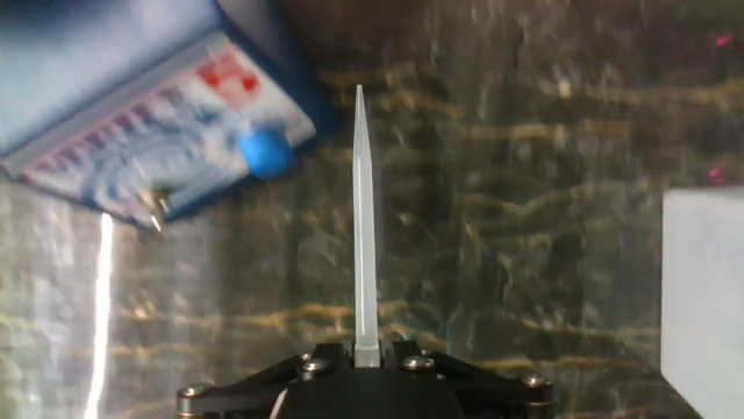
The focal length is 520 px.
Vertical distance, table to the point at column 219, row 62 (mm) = 126
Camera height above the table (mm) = 322
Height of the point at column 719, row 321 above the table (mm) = 66
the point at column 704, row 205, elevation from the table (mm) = 45
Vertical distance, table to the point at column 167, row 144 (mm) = 103
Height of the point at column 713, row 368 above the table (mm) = 64
